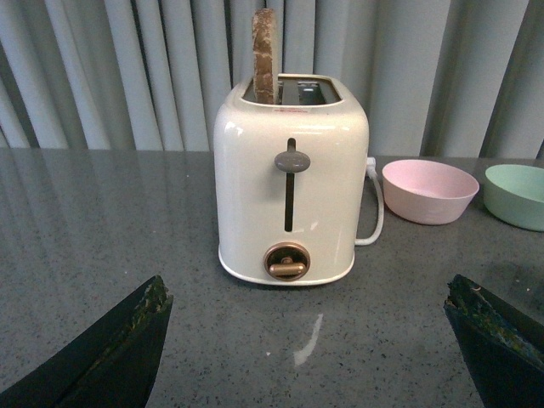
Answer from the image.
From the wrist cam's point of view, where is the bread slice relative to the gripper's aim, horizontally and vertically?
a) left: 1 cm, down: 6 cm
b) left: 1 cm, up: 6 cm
b
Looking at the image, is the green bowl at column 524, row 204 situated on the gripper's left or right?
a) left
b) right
b
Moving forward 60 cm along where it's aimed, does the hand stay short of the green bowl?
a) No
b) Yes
a
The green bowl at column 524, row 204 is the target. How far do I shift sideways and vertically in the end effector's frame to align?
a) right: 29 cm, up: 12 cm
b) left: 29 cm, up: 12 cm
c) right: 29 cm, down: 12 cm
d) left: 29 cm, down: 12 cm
c
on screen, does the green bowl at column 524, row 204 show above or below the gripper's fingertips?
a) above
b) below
a
